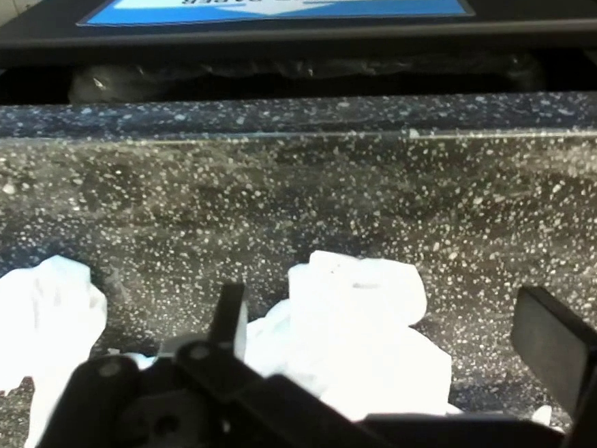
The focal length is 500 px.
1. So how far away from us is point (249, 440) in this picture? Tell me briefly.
Point (249, 440) has a depth from the camera of 3.6 inches.
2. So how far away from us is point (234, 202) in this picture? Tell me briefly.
Point (234, 202) has a depth from the camera of 8.7 inches.
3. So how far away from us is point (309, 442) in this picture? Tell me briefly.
Point (309, 442) has a depth from the camera of 3.2 inches.
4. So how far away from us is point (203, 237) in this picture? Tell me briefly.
Point (203, 237) has a depth from the camera of 9.3 inches.
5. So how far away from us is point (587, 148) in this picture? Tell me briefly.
Point (587, 148) has a depth from the camera of 7.8 inches.
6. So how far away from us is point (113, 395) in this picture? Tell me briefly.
Point (113, 395) has a depth from the camera of 3.8 inches.
